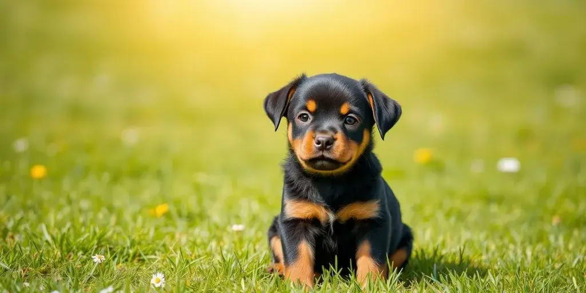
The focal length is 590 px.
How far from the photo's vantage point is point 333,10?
42.8 ft

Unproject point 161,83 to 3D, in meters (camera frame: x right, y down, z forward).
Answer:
(-2.41, -1.16, 10.85)

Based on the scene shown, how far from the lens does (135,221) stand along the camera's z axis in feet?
13.7

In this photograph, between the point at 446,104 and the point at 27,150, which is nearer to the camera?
the point at 27,150

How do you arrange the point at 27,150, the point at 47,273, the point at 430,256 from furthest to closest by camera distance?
the point at 27,150 → the point at 430,256 → the point at 47,273

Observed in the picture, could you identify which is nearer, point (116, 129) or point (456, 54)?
point (116, 129)

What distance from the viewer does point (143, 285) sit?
9.12ft

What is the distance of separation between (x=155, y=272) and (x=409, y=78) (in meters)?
8.80

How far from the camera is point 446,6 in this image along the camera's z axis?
13500 millimetres

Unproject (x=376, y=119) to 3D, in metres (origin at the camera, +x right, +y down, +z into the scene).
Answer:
(0.42, -0.14, 3.01)

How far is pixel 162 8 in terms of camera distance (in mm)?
12883

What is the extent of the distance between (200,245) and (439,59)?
912 centimetres

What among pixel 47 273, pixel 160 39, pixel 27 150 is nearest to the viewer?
pixel 47 273

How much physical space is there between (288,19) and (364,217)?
1026cm

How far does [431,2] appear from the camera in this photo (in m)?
13.8

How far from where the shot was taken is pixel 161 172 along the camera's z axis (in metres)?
6.02

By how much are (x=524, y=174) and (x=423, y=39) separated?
6.34 m

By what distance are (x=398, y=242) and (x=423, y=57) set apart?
9031mm

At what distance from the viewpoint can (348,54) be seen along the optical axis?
1171cm

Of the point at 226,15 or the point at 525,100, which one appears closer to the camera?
the point at 525,100

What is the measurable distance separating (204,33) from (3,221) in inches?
357

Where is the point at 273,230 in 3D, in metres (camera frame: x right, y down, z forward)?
(-0.11, 0.48, 3.41)

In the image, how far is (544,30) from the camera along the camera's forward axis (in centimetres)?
1251
